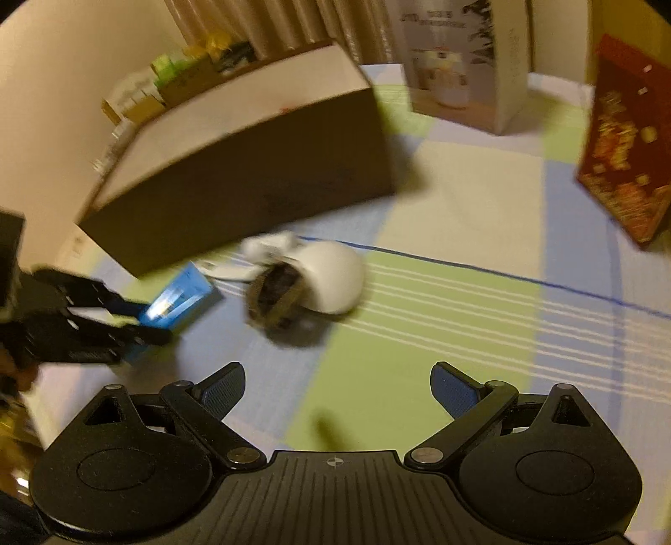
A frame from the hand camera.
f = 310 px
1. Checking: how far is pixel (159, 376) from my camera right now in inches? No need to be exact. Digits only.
10
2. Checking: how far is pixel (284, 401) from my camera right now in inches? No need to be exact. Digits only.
9
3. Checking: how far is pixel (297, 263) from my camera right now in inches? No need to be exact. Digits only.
9
